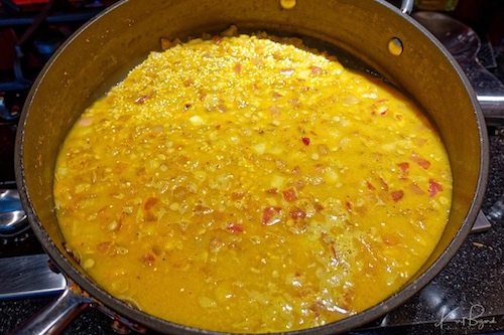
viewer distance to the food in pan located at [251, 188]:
47 cm
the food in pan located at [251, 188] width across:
26 cm
